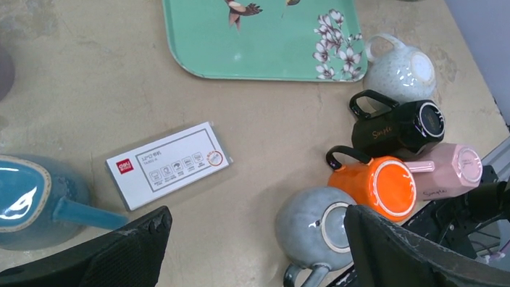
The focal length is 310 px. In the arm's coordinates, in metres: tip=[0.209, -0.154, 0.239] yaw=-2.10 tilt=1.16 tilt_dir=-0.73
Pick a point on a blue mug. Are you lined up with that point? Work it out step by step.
Blue mug: at (31, 211)
Where the gripper would land if lowered straight down: (188, 233)
Error right in the picture ≈ -0.122 m
Error up in the picture ≈ 0.006 m
Picture right, in the arm's axes = (cos(yaw), sin(yaw)) = (cos(-2.10), sin(-2.10)) = (-0.505, -0.863)
Picture up, in the arm's axes = (-sin(yaw), cos(yaw)) = (0.863, -0.505)
Move = error right · picture right + error up · picture up = -0.122 · (-0.505, -0.863) + 0.006 · (0.863, -0.505) = (0.067, 0.102) m
Target = tip + move = (0.209, -0.154) + (0.067, 0.102) = (0.276, -0.052) m
Length of the move = √(0.067² + 0.102²) = 0.122 m
Lined up (within 0.02 m)? 0.122 ≥ 0.02, so no
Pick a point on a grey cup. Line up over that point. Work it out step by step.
Grey cup: at (311, 234)
Where the gripper would land if lowered straight down: (188, 233)
Error right in the picture ≈ 0.113 m
Error up in the picture ≈ -0.001 m
Picture right, in the arm's axes = (cos(yaw), sin(yaw)) = (cos(-2.10), sin(-2.10)) = (-0.505, -0.863)
Picture up, in the arm's axes = (-sin(yaw), cos(yaw)) = (0.863, -0.505)
Move = error right · picture right + error up · picture up = 0.113 · (-0.505, -0.863) + (-0.001) · (0.863, -0.505) = (-0.058, -0.097) m
Target = tip + move = (0.209, -0.154) + (-0.058, -0.097) = (0.151, -0.251) m
Length of the move = √((-0.058)² + (-0.097)²) = 0.113 m
Lined up to begin with (within 0.02 m)? 0.113 ≥ 0.02, so no
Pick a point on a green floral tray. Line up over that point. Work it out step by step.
Green floral tray: at (274, 31)
Where the gripper would land if lowered straight down: (188, 233)
Error right in the picture ≈ 0.095 m
Error up in the picture ≈ 0.289 m
Picture right, in the arm's axes = (cos(yaw), sin(yaw)) = (cos(-2.10), sin(-2.10)) = (-0.505, -0.863)
Picture up, in the arm's axes = (-sin(yaw), cos(yaw)) = (0.863, -0.505)
Move = error right · picture right + error up · picture up = 0.095 · (-0.505, -0.863) + 0.289 · (0.863, -0.505) = (0.201, -0.228) m
Target = tip + move = (0.209, -0.154) + (0.201, -0.228) = (0.410, -0.382) m
Length of the move = √(0.201² + (-0.228)²) = 0.304 m
Lined up to begin with (within 0.02 m)? 0.304 ≥ 0.02, so no
